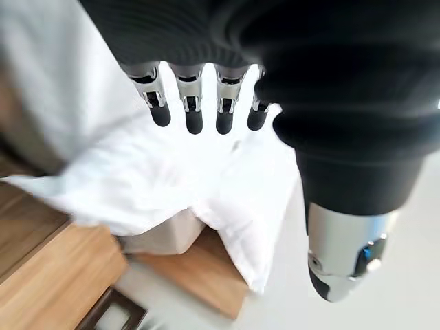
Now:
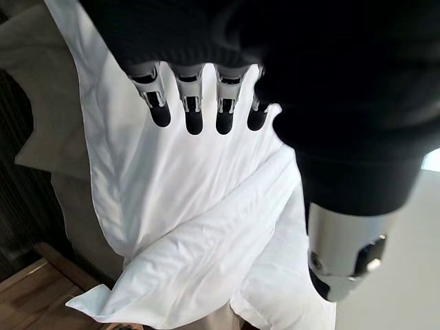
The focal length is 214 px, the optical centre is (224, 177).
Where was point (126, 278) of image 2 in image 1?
[74, 175]
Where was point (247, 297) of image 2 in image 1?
[208, 203]
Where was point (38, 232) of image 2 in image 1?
out of view
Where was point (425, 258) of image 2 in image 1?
hidden
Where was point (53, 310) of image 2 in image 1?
[2, 209]
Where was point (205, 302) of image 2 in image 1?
[166, 204]
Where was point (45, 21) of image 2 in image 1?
out of view
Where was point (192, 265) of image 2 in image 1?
[151, 169]
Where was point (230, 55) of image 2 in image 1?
on the gripper
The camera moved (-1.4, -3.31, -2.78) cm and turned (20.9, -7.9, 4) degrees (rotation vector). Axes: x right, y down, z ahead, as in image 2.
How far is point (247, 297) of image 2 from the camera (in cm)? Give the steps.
Match in image 1: (208, 203)
Lens distortion: small
Without the rotation = (208, 203) rotated by (-20.9, 7.9, -4) degrees = (243, 290)
Parallax in y = 290 - 297 = -7 px, too small to triangulate
Estimated depth ≈ 65.7 cm
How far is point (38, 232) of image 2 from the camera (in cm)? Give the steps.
Match in image 1: out of view, so can't triangulate
Estimated depth ≈ 62.9 cm
